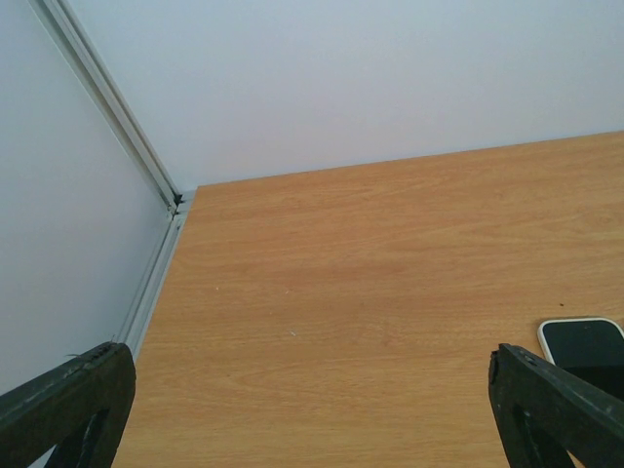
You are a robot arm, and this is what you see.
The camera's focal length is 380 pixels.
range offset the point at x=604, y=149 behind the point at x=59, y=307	111 millimetres.
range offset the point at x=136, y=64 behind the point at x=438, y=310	98 millimetres.
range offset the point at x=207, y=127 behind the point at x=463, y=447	269 millimetres.
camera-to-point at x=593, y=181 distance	525 millimetres.
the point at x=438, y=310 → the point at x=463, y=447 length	142 millimetres.
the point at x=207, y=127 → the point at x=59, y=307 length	333 millimetres.
